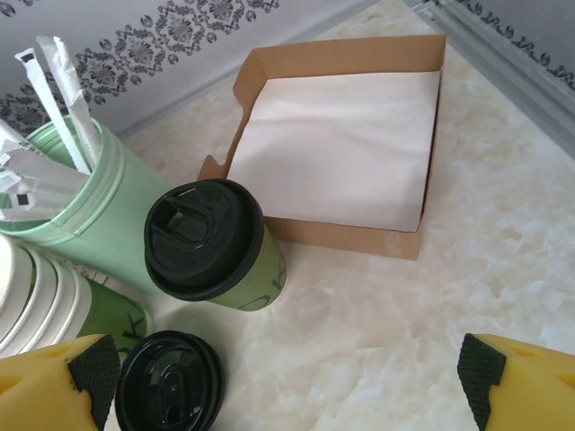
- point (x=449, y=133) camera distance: 13.5 inches.
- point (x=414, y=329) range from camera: 10.9 inches.
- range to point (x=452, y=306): 10.8 inches.
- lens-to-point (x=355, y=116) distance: 14.6 inches.
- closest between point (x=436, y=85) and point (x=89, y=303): Point (x=89, y=303).
